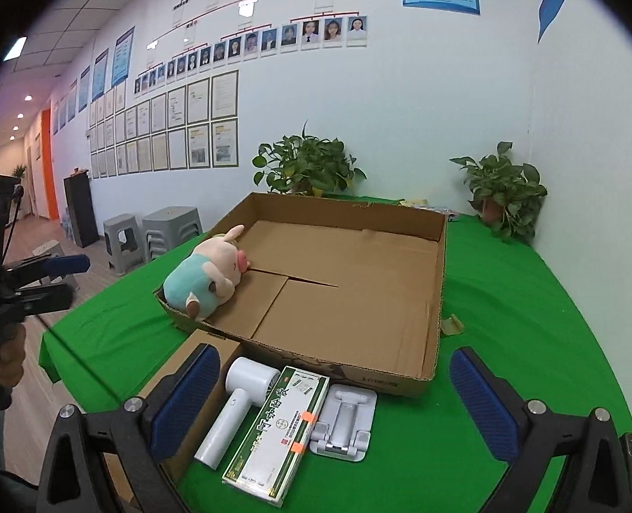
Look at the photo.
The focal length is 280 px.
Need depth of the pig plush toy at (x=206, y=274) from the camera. It's roughly 40.4 centimeters from the lens.
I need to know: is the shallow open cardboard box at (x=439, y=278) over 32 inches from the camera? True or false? false
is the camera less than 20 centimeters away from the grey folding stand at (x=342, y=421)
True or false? false
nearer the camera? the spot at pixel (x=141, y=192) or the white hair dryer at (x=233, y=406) The white hair dryer at (x=233, y=406).
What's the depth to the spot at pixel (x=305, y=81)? Depth: 125.9 centimeters.
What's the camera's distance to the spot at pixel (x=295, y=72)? I'd say 124.8 centimeters.
